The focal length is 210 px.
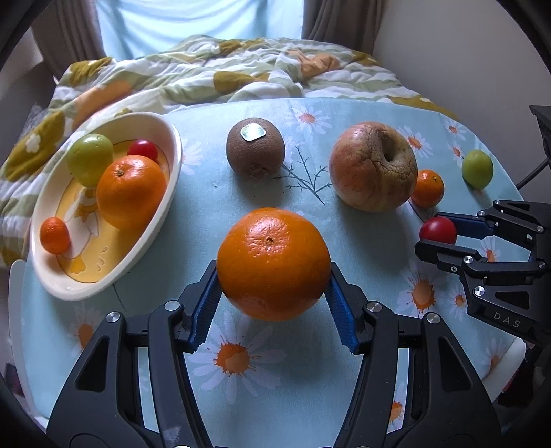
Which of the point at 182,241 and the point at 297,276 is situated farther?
the point at 182,241

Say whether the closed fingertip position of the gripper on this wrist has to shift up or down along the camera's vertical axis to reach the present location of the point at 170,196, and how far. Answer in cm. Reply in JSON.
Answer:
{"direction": "up", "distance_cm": 4.4}

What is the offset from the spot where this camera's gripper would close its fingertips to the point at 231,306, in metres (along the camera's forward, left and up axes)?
(0.000, 0.028, -0.029)

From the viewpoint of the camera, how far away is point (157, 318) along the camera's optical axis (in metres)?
0.06

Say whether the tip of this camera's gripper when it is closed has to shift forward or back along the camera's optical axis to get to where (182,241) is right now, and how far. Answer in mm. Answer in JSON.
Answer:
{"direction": "forward", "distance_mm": 21}

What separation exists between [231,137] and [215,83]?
0.50m

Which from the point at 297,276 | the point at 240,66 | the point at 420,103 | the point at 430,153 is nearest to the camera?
the point at 297,276

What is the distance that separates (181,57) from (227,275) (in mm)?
958

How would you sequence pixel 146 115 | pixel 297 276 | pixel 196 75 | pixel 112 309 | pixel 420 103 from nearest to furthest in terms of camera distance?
pixel 297 276 < pixel 112 309 < pixel 146 115 < pixel 420 103 < pixel 196 75

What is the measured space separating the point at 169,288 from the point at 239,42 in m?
1.10

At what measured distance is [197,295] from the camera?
0.08 metres

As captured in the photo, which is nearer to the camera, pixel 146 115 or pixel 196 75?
pixel 146 115

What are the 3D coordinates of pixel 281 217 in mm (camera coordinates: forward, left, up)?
(101, -4, -3)

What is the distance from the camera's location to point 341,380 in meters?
0.10

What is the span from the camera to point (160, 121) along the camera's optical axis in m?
0.17

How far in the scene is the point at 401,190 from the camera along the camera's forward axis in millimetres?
125

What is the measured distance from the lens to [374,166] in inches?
4.85

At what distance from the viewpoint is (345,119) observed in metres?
0.23

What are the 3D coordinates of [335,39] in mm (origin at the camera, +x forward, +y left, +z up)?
(968, -384, 1074)

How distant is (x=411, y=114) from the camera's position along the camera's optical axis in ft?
0.85

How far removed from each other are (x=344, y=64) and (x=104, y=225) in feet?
3.14

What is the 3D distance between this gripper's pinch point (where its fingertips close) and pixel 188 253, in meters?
0.07

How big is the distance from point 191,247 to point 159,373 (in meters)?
0.12

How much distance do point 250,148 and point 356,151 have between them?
0.257ft

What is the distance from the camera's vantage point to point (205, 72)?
1.779ft

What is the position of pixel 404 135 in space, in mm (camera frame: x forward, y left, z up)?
(230, -173, 100)

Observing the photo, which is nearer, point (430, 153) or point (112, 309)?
point (112, 309)
